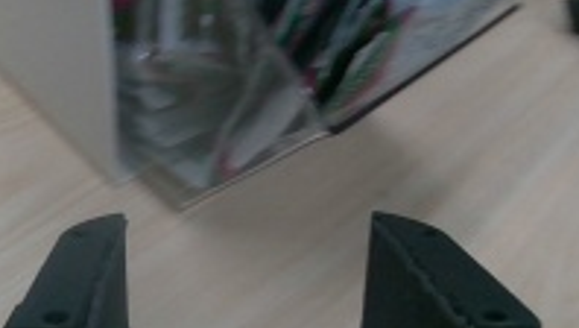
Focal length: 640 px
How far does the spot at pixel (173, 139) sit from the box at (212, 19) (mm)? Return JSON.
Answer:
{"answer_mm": 44}
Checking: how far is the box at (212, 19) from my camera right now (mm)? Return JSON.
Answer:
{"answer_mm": 207}
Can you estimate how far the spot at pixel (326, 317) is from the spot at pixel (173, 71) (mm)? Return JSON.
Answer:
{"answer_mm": 99}
